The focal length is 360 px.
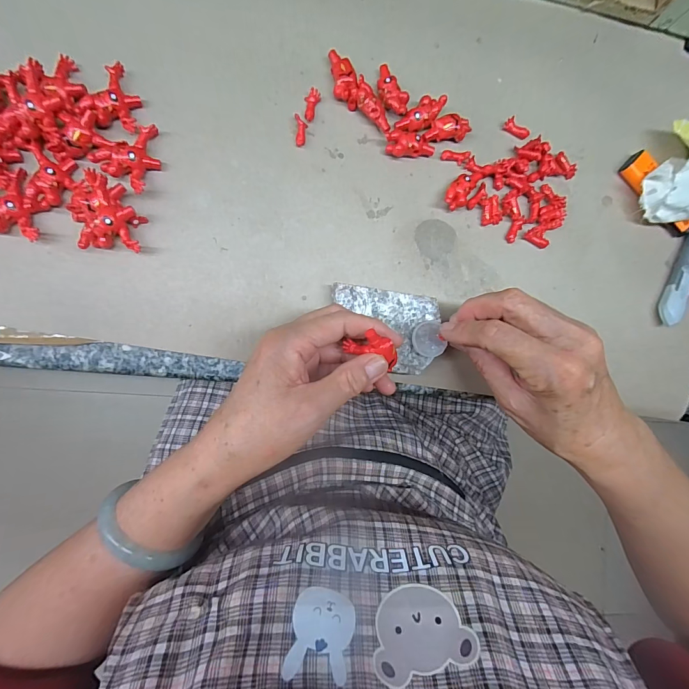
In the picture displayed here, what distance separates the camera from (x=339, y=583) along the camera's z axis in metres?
0.20

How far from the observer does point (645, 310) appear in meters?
0.32

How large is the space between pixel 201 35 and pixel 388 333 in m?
0.27

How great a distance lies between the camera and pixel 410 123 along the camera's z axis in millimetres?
284

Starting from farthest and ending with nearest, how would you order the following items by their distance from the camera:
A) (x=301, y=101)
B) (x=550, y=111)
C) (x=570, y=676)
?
(x=550, y=111), (x=301, y=101), (x=570, y=676)

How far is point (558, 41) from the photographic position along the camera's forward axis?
316 millimetres

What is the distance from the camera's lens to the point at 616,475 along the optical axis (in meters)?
0.22

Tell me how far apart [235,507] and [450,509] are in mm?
204

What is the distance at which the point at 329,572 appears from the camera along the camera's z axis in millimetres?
197

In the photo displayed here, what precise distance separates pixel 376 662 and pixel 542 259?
301mm

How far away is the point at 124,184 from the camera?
0.26 m

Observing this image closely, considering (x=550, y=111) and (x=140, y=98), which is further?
(x=550, y=111)

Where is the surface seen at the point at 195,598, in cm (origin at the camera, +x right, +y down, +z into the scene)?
(-7.6, 13.0, 18.4)

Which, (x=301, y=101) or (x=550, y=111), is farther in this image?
(x=550, y=111)

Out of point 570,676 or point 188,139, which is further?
point 188,139

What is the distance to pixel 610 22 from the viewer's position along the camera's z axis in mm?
324

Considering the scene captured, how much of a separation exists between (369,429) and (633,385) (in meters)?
0.24

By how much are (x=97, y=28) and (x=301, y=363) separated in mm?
298

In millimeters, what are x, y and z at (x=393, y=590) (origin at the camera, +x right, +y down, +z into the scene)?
(27, 136, 199)

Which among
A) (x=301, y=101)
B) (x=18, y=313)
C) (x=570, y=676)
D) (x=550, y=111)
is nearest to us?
(x=570, y=676)

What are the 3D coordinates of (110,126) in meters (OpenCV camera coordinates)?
(-0.172, -0.161, 0.264)

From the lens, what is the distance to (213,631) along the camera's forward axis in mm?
171

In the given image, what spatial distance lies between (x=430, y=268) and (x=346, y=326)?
0.11 metres
